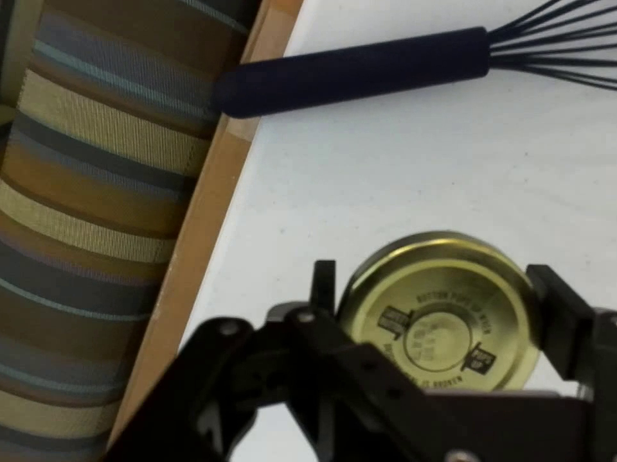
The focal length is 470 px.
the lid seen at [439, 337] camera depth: 160 millimeters
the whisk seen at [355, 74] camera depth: 202 millimeters
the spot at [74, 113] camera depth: 301 millimeters
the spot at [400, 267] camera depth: 154 millimeters
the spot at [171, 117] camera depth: 298 millimeters
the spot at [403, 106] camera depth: 229 millimeters
